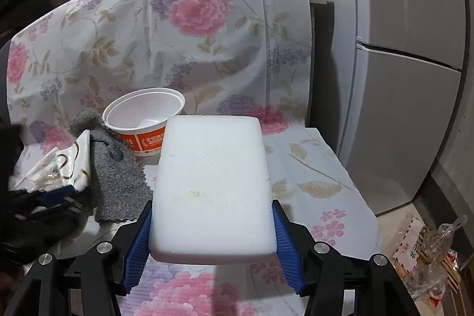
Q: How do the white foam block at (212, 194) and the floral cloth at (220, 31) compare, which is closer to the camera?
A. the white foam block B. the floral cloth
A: A
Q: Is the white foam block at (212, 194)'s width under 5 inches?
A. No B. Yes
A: B
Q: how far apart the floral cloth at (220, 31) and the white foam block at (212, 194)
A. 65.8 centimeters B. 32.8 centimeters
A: B
